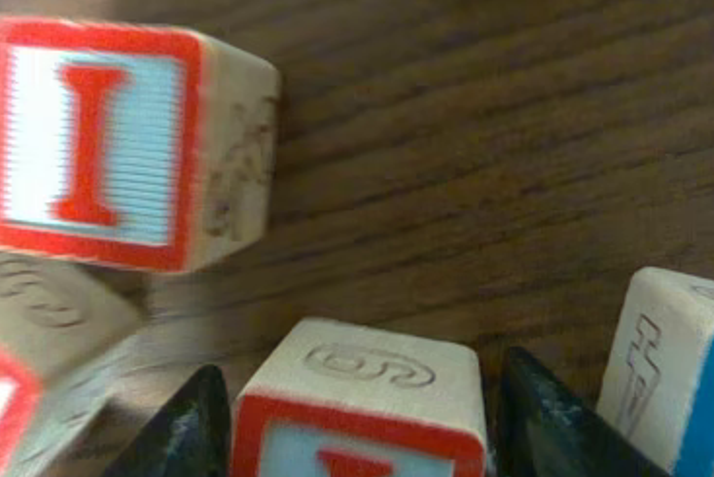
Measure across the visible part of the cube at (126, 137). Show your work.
Actual size ≈ 2.9 cm
Edge pixels: (116, 266), (136, 27)
Apparent size = √((136 − 116)² + (266 − 27)²) = 240 px
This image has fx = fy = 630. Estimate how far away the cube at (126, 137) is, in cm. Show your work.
Distance = focal length × actual size ÷ apparent size = 630 × 2.9 ÷ 240 = 7.6 cm
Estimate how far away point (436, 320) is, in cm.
10.2
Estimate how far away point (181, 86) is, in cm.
7.6
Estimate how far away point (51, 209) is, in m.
0.079
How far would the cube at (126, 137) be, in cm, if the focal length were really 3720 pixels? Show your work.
Distance = focal length × actual size ÷ apparent size = 3720 × 2.9 ÷ 240 = 45.0 cm
